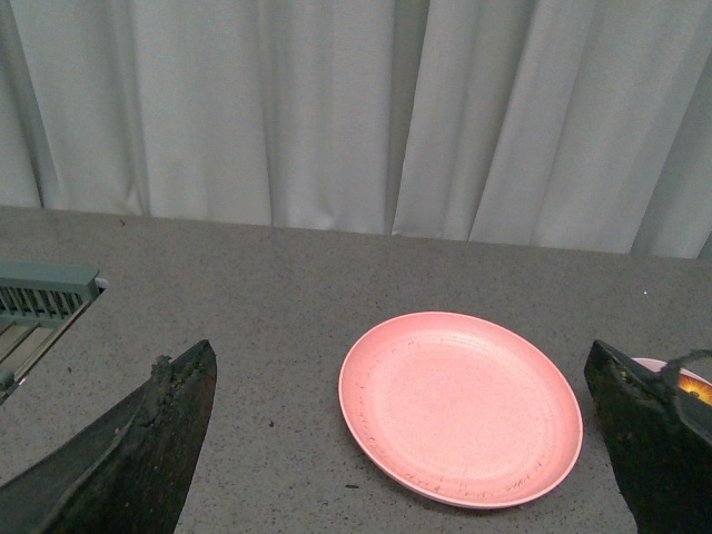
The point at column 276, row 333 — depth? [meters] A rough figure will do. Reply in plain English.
0.52 m or so.
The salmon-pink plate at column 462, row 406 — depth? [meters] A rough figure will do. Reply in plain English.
0.43 m or so.
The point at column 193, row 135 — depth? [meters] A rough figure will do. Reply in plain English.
0.67 m or so.
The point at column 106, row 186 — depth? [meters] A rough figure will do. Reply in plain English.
0.74 m or so.
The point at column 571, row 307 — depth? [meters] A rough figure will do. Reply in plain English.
0.60 m or so.
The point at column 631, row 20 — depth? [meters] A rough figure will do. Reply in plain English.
0.55 m or so.
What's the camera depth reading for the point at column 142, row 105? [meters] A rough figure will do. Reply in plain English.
Somewhere near 0.64 m.
